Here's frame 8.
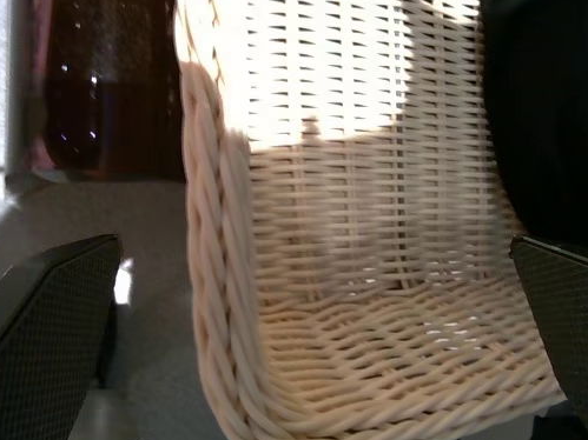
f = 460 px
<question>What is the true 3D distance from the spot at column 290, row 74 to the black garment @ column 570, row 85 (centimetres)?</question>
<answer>Estimated: 12.2 centimetres.</answer>
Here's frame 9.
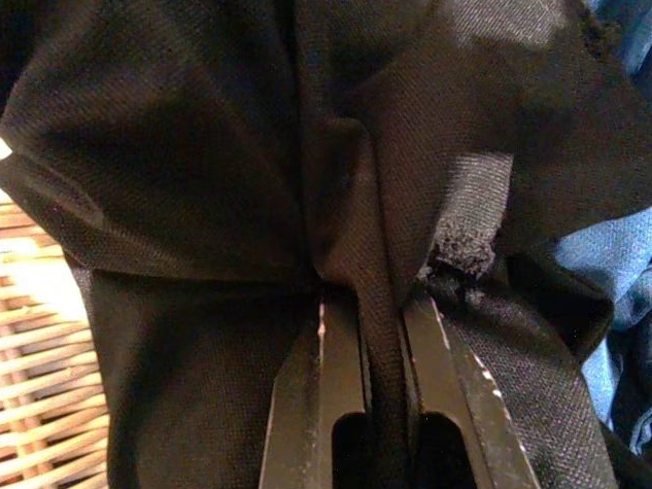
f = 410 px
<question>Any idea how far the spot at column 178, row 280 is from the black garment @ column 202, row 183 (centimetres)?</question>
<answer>About 2.5 centimetres apart.</answer>
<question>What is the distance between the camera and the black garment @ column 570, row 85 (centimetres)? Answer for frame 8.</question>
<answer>Roughly 19.9 centimetres from the viewpoint.</answer>
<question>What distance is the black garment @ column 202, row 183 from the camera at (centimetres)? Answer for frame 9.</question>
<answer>Roughly 9.0 centimetres from the viewpoint.</answer>
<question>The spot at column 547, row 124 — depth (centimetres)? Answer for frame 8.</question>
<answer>20.5 centimetres from the camera.</answer>
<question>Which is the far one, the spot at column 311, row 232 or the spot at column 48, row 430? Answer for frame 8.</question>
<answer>Looks like the spot at column 311, row 232.</answer>
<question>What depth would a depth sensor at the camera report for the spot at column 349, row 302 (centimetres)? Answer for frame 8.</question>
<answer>Roughly 18.9 centimetres.</answer>
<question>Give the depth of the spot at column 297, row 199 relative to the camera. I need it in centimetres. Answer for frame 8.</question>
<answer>17.5 centimetres from the camera.</answer>
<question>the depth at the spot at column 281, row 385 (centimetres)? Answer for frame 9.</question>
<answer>The depth is 7.4 centimetres.</answer>
